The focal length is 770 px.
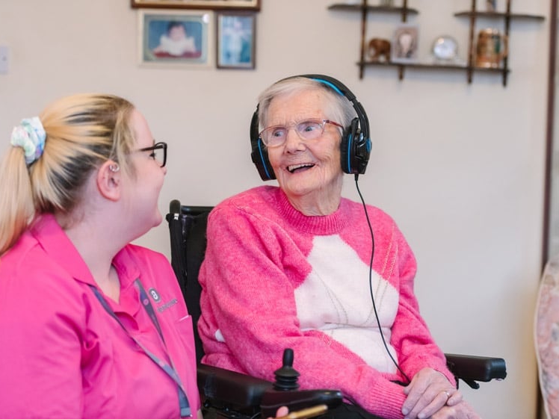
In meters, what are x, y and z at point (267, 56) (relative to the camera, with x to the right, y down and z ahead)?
(-0.04, -0.55, 2.78)

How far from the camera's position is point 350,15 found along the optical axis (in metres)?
2.80

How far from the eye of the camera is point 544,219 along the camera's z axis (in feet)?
9.69

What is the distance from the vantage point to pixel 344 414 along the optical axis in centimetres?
175

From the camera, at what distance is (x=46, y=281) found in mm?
1329

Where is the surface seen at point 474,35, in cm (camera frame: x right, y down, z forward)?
(73, -65, 287)

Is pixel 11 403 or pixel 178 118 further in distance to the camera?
pixel 178 118

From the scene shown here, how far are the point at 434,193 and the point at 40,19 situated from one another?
5.14 feet

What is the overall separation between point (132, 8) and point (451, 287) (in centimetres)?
157

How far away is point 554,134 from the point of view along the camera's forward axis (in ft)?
9.54

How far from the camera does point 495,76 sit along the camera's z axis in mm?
2899

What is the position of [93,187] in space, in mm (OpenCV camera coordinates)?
(-348, -42, 1446)

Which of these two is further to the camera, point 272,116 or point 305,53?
point 305,53

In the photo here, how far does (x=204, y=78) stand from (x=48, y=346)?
1651 mm

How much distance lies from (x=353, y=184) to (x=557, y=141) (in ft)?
2.62

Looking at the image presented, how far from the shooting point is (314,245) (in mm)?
1963

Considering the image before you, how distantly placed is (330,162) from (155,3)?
111cm

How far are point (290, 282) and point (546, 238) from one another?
57.0 inches

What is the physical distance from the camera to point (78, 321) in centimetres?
134

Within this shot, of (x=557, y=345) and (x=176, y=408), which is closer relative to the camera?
(x=176, y=408)

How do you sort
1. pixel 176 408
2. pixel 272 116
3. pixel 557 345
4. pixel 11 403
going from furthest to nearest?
pixel 557 345, pixel 272 116, pixel 176 408, pixel 11 403

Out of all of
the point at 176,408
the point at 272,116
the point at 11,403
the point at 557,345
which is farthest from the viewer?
the point at 557,345

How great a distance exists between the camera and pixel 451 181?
9.56 feet
